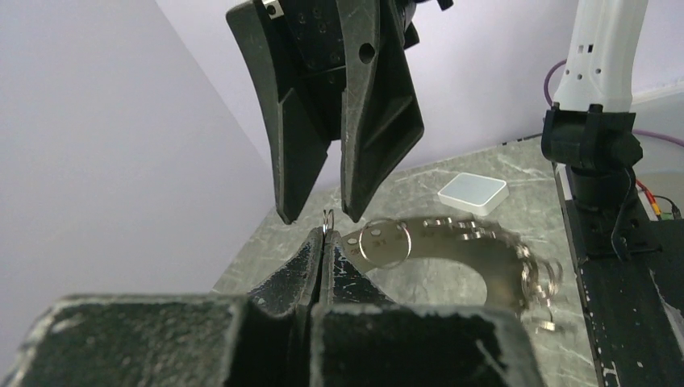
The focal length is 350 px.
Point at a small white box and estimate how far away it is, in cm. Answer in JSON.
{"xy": [473, 193], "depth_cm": 59.2}
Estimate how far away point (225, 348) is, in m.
0.03
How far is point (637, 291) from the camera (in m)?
0.36
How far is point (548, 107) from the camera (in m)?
0.69
